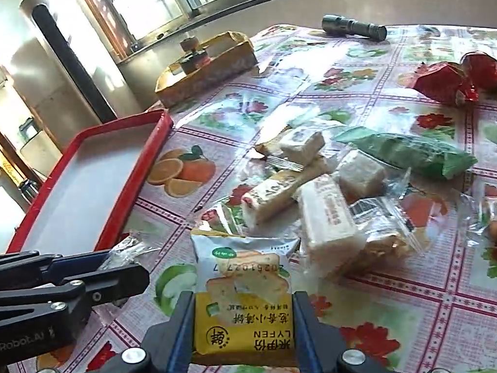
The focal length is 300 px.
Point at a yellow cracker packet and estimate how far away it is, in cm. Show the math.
Pixel: (243, 322)
Edge pixels: (196, 297), (291, 298)
Apparent span = sqrt((291 - 196)^2 + (298 - 297)^2) = 95 px
Actual span: about 3.8 cm
Depth = focal length * actual span / apparent span = 300 * 3.8 / 95 = 12.0 cm
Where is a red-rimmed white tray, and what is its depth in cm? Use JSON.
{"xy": [80, 210], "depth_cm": 36.3}
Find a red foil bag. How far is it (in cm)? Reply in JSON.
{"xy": [444, 82], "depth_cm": 24.1}
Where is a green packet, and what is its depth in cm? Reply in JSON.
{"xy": [435, 159], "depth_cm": 19.4}
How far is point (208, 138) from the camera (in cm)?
38.1
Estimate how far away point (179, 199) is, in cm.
32.6
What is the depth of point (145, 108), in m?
2.202
